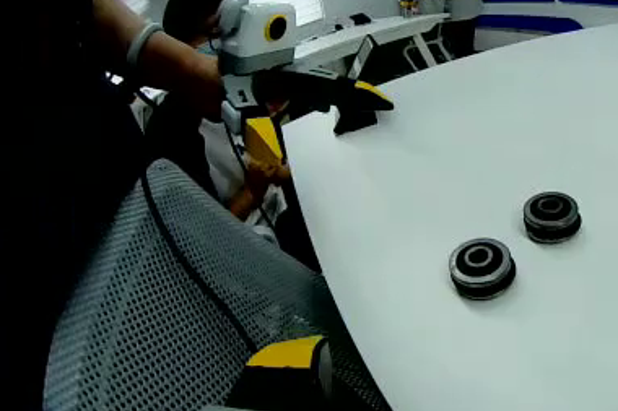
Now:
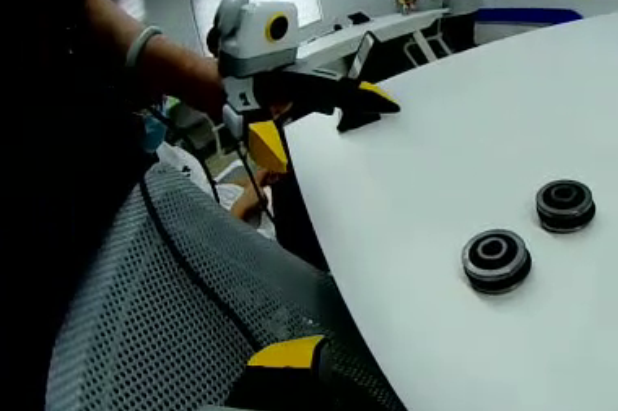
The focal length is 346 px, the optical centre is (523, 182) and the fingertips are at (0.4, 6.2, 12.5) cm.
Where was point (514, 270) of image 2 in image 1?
[500, 278]
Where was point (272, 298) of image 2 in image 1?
[265, 295]
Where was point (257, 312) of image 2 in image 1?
[251, 308]
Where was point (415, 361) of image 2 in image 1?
[402, 362]
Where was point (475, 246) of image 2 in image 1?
[462, 253]
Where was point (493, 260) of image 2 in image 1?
[479, 268]
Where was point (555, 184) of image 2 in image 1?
[542, 196]
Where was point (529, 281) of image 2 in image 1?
[515, 289]
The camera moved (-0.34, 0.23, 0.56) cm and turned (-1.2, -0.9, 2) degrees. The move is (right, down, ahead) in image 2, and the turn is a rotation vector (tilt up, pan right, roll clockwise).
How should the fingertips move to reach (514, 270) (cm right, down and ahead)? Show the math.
In image 1: (500, 278)
Lens distortion: small
Corrected for the turn = (500, 278) rotated by (1.2, 0.9, -2) degrees = (509, 271)
Disparity in x = 509 - 514 = -5 px, too small to triangulate
Depth by eye ~ 20.1 cm
Right of the camera ~ -0.5 cm
Down from the camera ~ 5.3 cm
From the fingertips = (right, down, depth) - fingertips = (-0.5, 5.3, 20.1) - (0.4, 6.2, 12.5) = (-0.9, -0.9, 7.6) cm
Between the fingers? no
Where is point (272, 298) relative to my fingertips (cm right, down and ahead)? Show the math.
In image 1: (265, 295)
Lens distortion: too large to triangulate
Depth by eye ~ 16.5 cm
Right of the camera ~ -15.7 cm
Down from the camera ~ 7.3 cm
From the fingertips = (right, down, depth) - fingertips = (-15.7, 7.3, 16.5) - (0.4, 6.2, 12.5) = (-16.1, 1.1, 4.0) cm
Between the fingers? no
